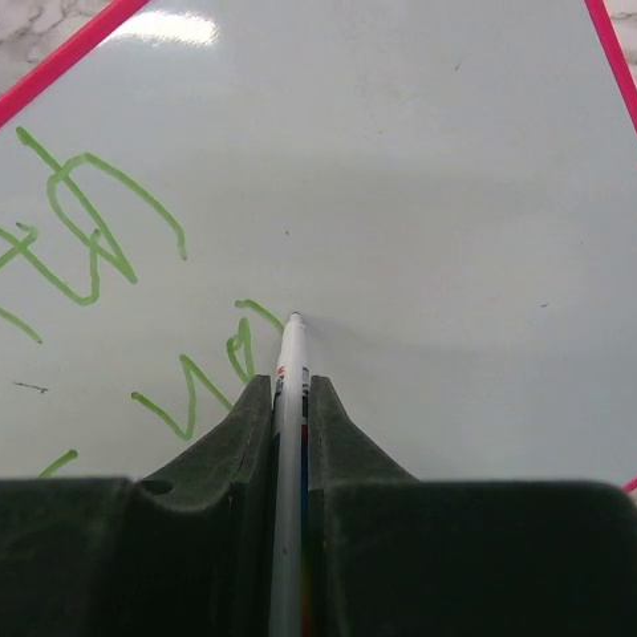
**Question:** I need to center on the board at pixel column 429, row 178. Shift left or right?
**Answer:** Right.

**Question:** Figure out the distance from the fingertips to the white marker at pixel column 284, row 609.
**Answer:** 7.2 centimetres.

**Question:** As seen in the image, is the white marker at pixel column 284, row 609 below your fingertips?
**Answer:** Yes.

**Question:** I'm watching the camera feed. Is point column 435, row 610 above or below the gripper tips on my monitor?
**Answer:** Below.

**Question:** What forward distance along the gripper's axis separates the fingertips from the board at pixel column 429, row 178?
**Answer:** 7.1 centimetres.

